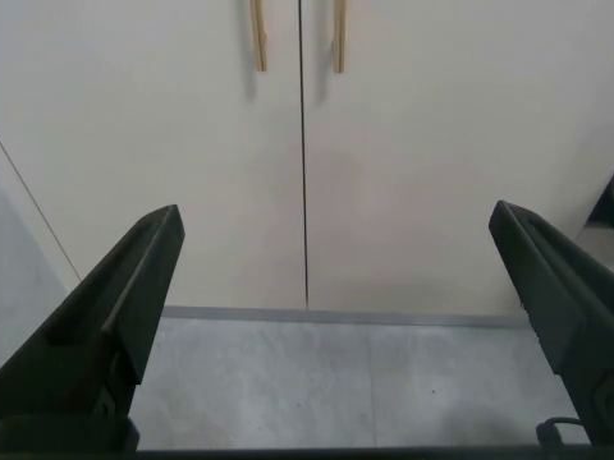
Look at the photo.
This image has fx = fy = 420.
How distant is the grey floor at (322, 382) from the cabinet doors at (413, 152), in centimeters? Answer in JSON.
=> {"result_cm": 45.4}
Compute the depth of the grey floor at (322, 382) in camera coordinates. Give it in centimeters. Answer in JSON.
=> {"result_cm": 75.4}
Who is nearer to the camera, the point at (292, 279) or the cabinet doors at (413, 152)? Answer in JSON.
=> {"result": "cabinet doors at (413, 152)"}
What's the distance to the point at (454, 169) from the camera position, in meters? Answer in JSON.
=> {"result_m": 0.536}
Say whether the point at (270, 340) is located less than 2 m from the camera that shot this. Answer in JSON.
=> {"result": true}
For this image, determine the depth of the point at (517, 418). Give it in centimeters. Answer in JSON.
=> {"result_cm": 69.8}
